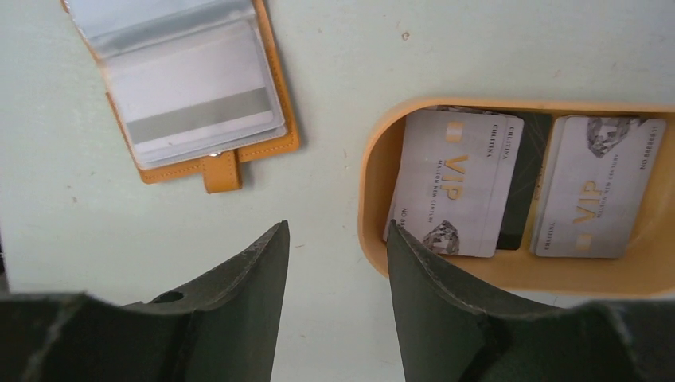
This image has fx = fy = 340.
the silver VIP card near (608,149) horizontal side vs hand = Right.
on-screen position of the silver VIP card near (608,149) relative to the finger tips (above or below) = Above.
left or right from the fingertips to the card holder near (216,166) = Left.
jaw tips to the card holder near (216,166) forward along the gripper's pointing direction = 2.3 in.
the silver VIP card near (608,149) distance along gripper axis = 2.3 in.
